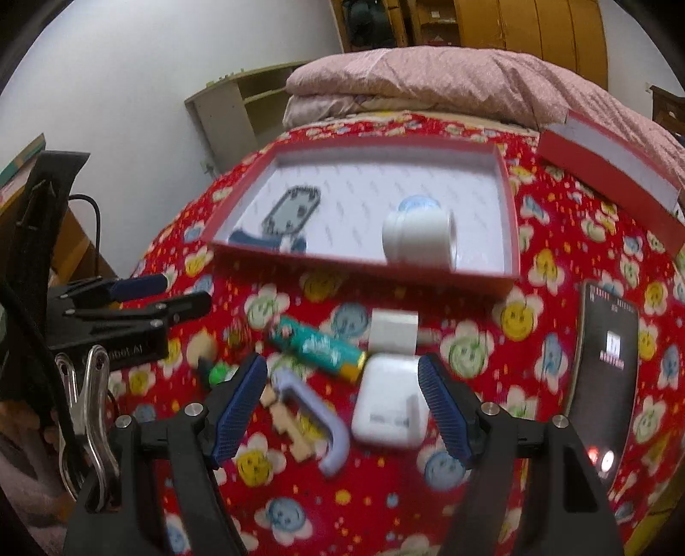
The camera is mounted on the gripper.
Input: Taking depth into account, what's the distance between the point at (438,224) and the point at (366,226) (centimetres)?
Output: Approximately 9.3 cm.
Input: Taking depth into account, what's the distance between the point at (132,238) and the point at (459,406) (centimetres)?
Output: Approximately 148.8 cm.
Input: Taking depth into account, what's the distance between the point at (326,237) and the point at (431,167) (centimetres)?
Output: Approximately 14.4 cm.
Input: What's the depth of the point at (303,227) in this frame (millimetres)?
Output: Approximately 248 mm.
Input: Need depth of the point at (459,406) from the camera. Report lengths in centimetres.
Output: Approximately 7.4 cm.
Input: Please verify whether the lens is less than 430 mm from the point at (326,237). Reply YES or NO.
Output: YES.
